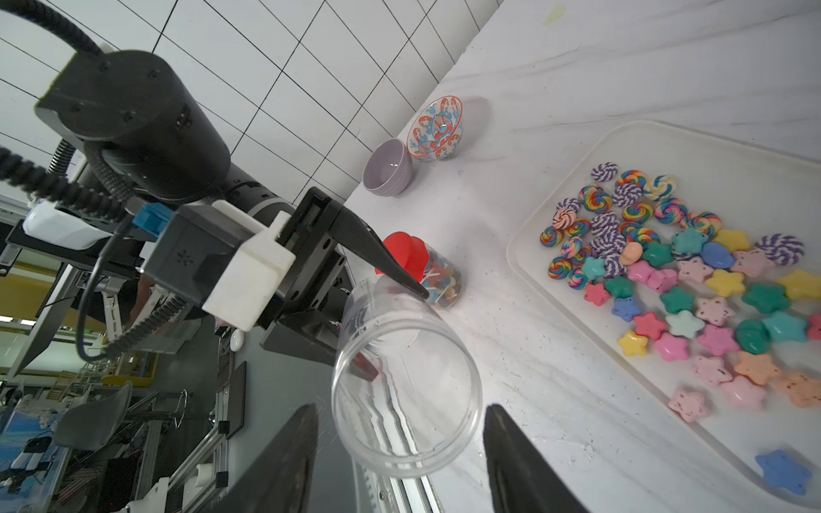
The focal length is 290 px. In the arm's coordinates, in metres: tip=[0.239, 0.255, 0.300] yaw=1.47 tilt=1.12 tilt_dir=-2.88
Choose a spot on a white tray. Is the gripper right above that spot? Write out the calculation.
White tray: at (736, 184)
Going straight down, the gripper lands at: (456, 424)
Error right in the image ≈ 0.200 m
Error up in the image ≈ 0.192 m
Image right, in the arm's axes = (cos(yaw), sin(yaw)) = (cos(1.47), sin(1.47)) = (0.101, 0.995)
Image up, in the arm's axes = (-sin(yaw), cos(yaw)) = (-0.995, 0.101)
Move = error right × image right + error up × image up = 0.200 × (0.101, 0.995) + 0.192 × (-0.995, 0.101) = (-0.171, 0.218) m
Goal = tip + move = (0.239, 0.255) + (-0.171, 0.218) = (0.068, 0.473) m
Length of the move = √((-0.171)² + 0.218²) = 0.277 m
Lined up (within 0.02 m)? 0.277 ≥ 0.02, so no
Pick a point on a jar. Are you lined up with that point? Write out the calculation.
Jar: at (431, 269)
Going straight down, the gripper lands at: (456, 424)
Error right in the image ≈ -0.102 m
Error up in the image ≈ 0.174 m
Image right, in the arm's axes = (cos(yaw), sin(yaw)) = (cos(1.47), sin(1.47)) = (0.101, 0.995)
Image up, in the arm's axes = (-sin(yaw), cos(yaw)) = (-0.995, 0.101)
Move = error right × image right + error up × image up = -0.102 × (0.101, 0.995) + 0.174 × (-0.995, 0.101) = (-0.183, -0.084) m
Goal = tip + move = (0.239, 0.255) + (-0.183, -0.084) = (0.056, 0.171) m
Length of the move = √((-0.183)² + (-0.084)²) = 0.201 m
Lined up (within 0.02 m)? 0.201 ≥ 0.02, so no
